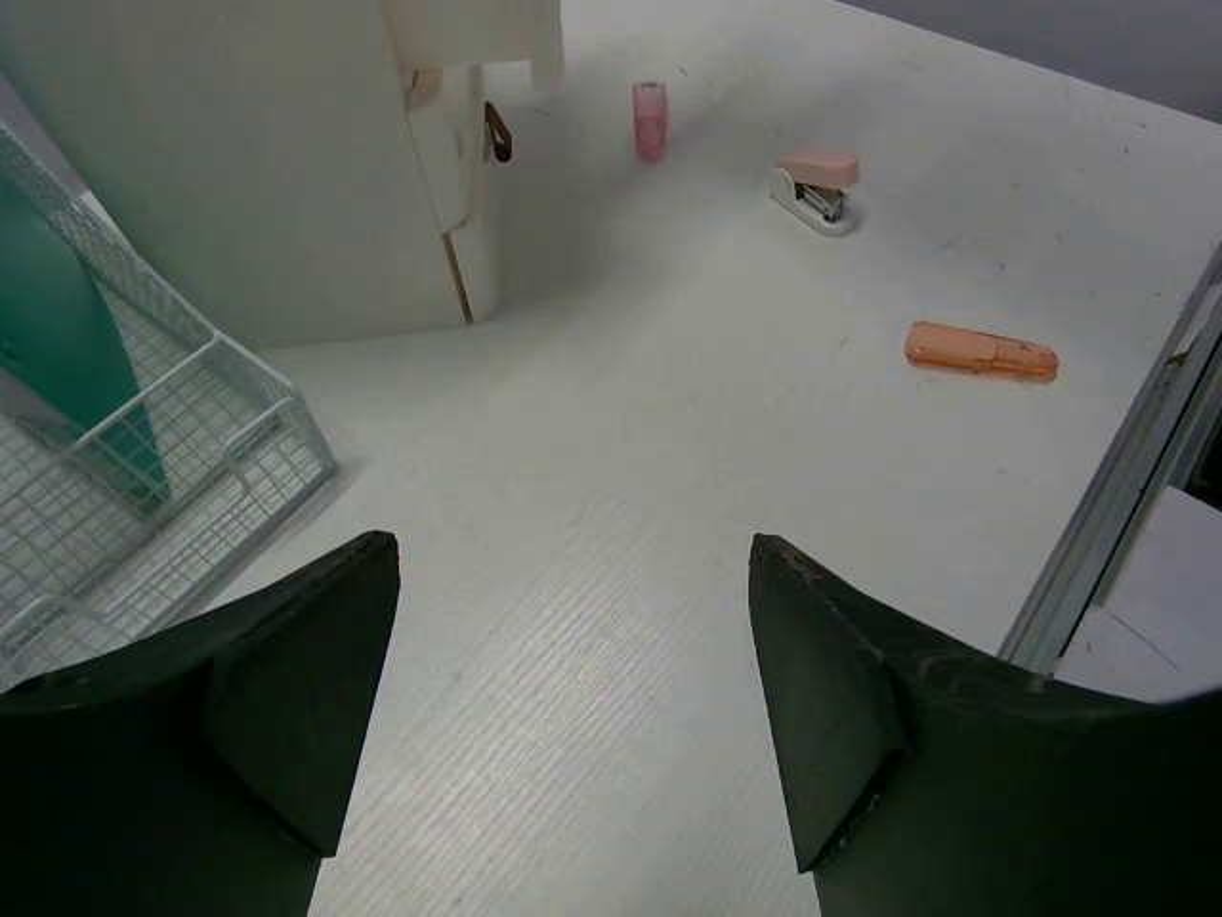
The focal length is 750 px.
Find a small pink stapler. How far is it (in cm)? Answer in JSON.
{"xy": [808, 182], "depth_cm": 50.1}
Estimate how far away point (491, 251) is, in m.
0.46
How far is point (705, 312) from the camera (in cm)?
48.2
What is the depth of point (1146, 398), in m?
0.43
